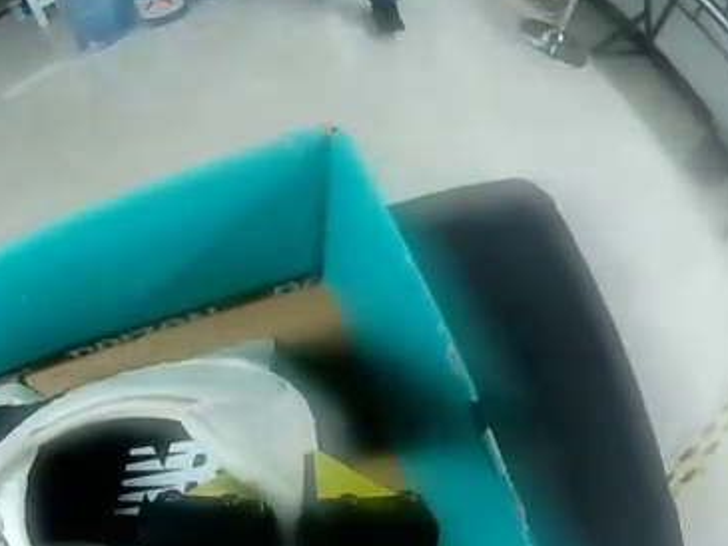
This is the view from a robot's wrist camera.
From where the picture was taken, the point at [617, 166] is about 145 cm away.
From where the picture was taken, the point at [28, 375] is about 23 cm away.
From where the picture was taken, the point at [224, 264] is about 22 cm away.
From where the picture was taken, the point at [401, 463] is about 25 cm away.
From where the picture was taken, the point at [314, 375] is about 27 cm away.
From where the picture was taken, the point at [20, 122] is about 127 cm away.
